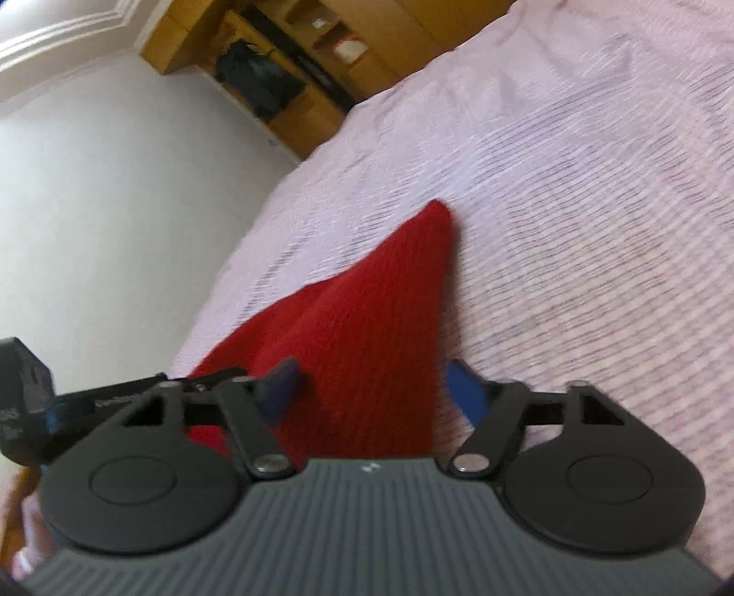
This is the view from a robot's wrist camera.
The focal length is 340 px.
The distance from the camera to the white wall near column 114, row 183 is 160.6 centimeters.
The distance from the camera to point column 454, row 330 is 20.8 centimeters.
The distance from the camera to point column 240, row 228 is 236.3 centimeters.
